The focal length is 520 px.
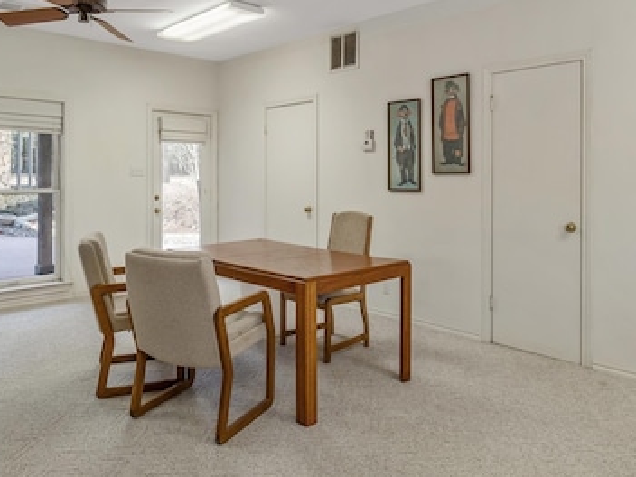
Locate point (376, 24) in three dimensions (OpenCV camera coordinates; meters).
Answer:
(0.52, -1.92, 4.49)

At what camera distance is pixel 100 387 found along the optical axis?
2919 mm

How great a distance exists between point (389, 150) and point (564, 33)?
63.8 inches

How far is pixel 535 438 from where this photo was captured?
8.61ft

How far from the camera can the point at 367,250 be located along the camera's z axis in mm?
3883

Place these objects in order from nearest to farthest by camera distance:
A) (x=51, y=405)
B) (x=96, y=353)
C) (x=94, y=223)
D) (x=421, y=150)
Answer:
(x=51, y=405) < (x=96, y=353) < (x=421, y=150) < (x=94, y=223)

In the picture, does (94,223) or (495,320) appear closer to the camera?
(495,320)

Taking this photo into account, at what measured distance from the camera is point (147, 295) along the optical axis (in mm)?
2465

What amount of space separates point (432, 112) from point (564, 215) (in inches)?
50.9

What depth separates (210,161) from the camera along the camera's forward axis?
20.3 feet

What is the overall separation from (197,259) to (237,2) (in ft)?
8.49

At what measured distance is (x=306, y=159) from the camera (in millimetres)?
5246

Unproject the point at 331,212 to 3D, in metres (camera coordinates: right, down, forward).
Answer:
(0.12, -0.27, 5.07)

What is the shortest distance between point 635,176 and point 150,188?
4.51 meters

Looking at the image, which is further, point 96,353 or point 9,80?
point 9,80

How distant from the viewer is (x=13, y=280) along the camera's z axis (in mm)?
4863

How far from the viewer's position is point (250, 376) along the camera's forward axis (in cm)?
329

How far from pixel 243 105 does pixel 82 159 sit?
73.5 inches

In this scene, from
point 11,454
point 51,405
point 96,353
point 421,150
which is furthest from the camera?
point 421,150

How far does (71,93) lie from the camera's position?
4938mm

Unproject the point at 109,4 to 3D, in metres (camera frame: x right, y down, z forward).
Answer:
(-1.72, -1.92, 3.99)

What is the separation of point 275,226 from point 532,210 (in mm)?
2764

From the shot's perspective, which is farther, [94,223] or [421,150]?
[94,223]
